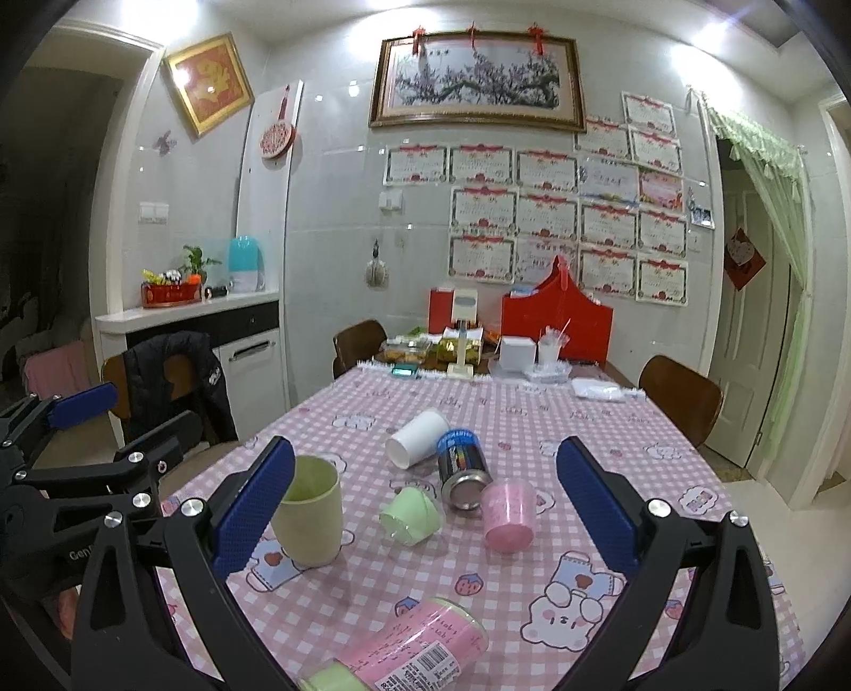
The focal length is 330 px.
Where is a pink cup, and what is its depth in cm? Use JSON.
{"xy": [508, 513], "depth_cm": 30.6}
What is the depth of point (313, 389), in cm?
163.9
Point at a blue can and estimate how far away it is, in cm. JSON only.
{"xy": [461, 468], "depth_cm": 37.5}
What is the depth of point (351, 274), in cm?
146.1
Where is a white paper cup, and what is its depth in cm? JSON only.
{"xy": [418, 439], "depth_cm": 46.9}
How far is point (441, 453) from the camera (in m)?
0.43
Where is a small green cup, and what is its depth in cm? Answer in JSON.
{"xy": [411, 516], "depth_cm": 30.8}
